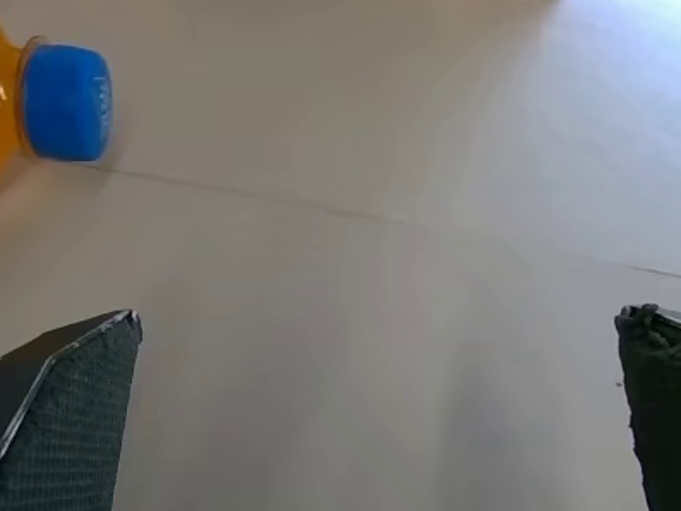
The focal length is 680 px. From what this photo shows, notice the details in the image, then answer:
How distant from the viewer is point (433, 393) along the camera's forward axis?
15.3 cm

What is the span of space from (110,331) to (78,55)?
0.388ft

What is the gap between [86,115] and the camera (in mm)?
181

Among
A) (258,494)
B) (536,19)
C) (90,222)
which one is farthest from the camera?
(536,19)

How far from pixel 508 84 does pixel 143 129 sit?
5.44 inches

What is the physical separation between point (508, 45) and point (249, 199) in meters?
0.149

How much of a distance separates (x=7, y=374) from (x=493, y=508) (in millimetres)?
97

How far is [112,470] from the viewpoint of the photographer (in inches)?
3.42

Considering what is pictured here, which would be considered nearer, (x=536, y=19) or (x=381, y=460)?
(x=381, y=460)

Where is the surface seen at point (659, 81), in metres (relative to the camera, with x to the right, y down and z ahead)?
(0.128, -0.070, 0.277)

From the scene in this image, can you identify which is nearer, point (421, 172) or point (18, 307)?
point (18, 307)

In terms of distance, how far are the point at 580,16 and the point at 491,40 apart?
0.058m

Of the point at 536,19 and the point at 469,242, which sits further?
the point at 536,19

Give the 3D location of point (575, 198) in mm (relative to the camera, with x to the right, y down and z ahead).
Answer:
(73, -18, 214)

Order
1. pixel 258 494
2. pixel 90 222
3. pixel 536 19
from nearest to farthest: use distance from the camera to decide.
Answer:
pixel 258 494 → pixel 90 222 → pixel 536 19

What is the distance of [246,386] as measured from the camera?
0.148m

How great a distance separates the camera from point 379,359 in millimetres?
159

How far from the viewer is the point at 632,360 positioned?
98mm

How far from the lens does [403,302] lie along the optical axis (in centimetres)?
17.4

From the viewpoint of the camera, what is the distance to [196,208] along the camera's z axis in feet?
0.630

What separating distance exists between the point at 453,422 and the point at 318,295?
4.7 cm

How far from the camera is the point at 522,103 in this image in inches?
9.95

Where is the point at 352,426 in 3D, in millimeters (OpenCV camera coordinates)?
(2, 37, 144)
